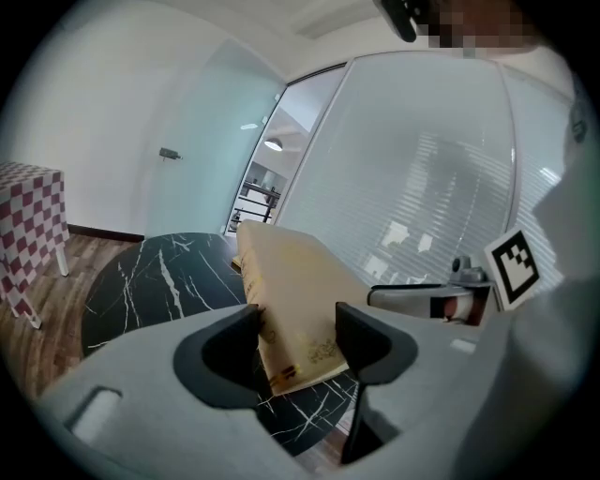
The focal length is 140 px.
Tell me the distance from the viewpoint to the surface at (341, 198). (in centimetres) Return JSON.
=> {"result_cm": 65.6}
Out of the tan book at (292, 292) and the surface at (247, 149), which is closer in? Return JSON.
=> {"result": "tan book at (292, 292)"}
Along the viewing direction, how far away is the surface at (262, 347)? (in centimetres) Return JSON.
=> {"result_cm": 8.5}
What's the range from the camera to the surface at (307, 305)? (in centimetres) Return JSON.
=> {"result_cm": 10.4}
